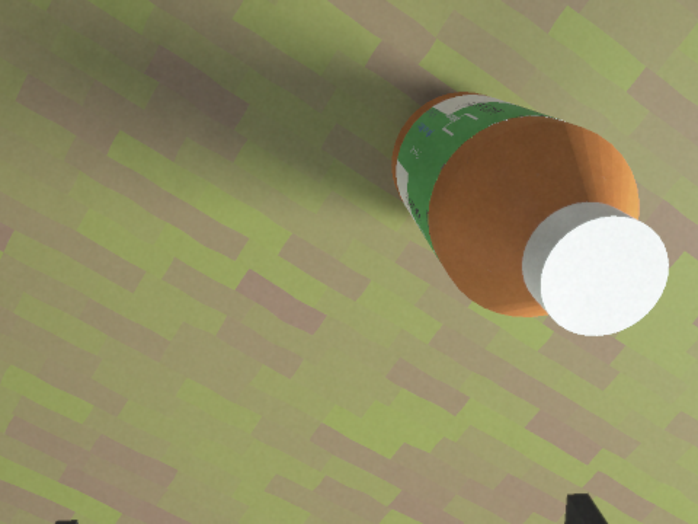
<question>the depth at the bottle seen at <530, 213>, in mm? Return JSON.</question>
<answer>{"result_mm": 165}</answer>
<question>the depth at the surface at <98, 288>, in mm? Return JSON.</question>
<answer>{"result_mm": 293}</answer>
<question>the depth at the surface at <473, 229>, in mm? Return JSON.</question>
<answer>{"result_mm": 178}</answer>
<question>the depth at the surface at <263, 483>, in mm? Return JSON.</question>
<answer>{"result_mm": 337}</answer>
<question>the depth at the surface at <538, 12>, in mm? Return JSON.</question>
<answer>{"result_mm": 267}</answer>
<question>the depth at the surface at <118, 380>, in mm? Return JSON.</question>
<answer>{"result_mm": 310}</answer>
